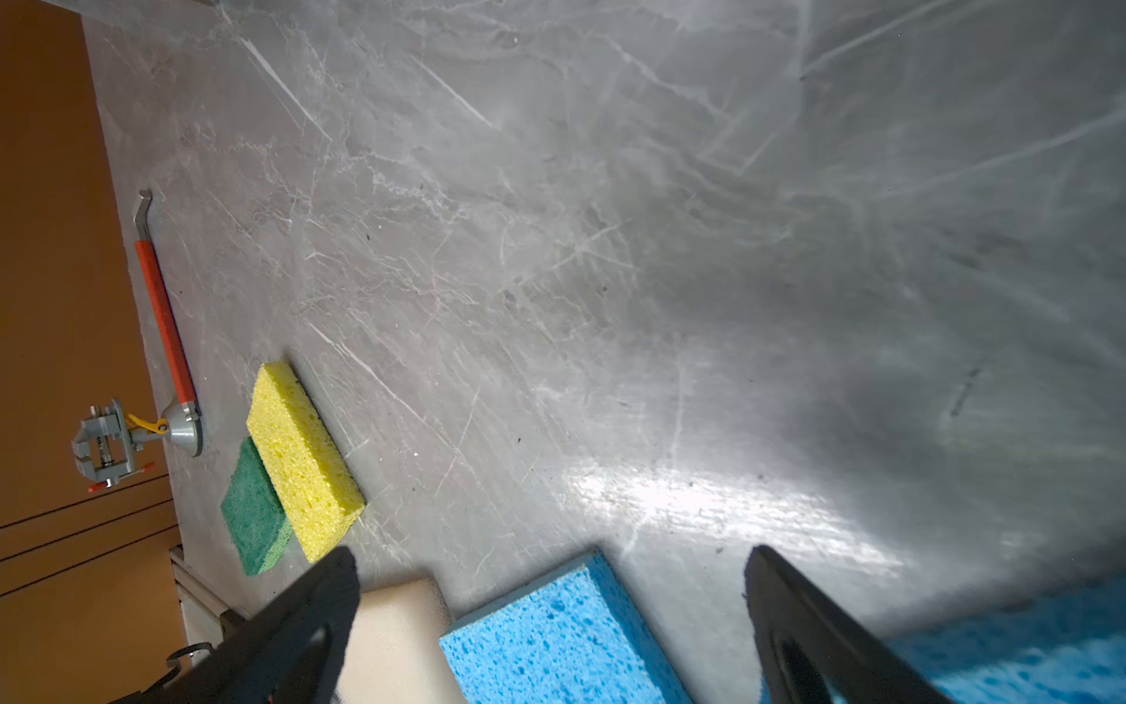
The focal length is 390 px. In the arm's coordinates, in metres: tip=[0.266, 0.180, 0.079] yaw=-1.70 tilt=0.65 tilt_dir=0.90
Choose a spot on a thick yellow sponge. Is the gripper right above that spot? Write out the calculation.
Thick yellow sponge: at (314, 485)
Going straight down, the gripper lands at: (652, 462)
Offset right in the picture ~ -0.228 m
Offset up in the picture ~ -0.066 m
Picture right, in the arm's axes = (cos(yaw), sin(yaw)) = (cos(-1.70), sin(-1.70)) = (-0.129, -0.992)
Picture up, in the arm's axes = (-sin(yaw), cos(yaw)) = (0.992, -0.129)
Move = offset right * picture right + offset up * picture up = -0.228 * (-0.129, -0.992) + (-0.066) * (0.992, -0.129) = (-0.036, 0.235) m
Goal = tip + move = (0.266, 0.180) + (-0.036, 0.235) = (0.230, 0.415) m
Distance to move = sqrt((-0.036)**2 + 0.235**2) = 0.238 m
Lined up (within 0.02 m)? 0.238 >= 0.02, so no
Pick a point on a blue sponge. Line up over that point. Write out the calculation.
Blue sponge: at (560, 641)
Going straight down, the gripper lands at: (652, 462)
Offset right in the picture ~ -0.032 m
Offset up in the picture ~ -0.079 m
Picture right, in the arm's axes = (cos(yaw), sin(yaw)) = (cos(-1.70), sin(-1.70)) = (-0.129, -0.992)
Picture up, in the arm's axes = (-sin(yaw), cos(yaw)) = (0.992, -0.129)
Move = offset right * picture right + offset up * picture up = -0.032 * (-0.129, -0.992) + (-0.079) * (0.992, -0.129) = (-0.074, 0.042) m
Goal = tip + move = (0.266, 0.180) + (-0.074, 0.042) = (0.192, 0.222) m
Distance to move = sqrt((-0.074)**2 + 0.042**2) = 0.085 m
Lined up before moving (within 0.02 m)? 0.085 >= 0.02, so no
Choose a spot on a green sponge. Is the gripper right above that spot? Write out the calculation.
Green sponge: at (260, 529)
Going straight down, the gripper lands at: (652, 462)
Offset right in the picture ~ -0.321 m
Offset up in the picture ~ -0.128 m
Picture right, in the arm's axes = (cos(yaw), sin(yaw)) = (cos(-1.70), sin(-1.70)) = (-0.129, -0.992)
Picture up, in the arm's axes = (-sin(yaw), cos(yaw)) = (0.992, -0.129)
Move = offset right * picture right + offset up * picture up = -0.321 * (-0.129, -0.992) + (-0.128) * (0.992, -0.129) = (-0.086, 0.335) m
Goal = tip + move = (0.266, 0.180) + (-0.086, 0.335) = (0.180, 0.515) m
Distance to move = sqrt((-0.086)**2 + 0.335**2) = 0.346 m
Lined up (within 0.02 m)? 0.346 >= 0.02, so no
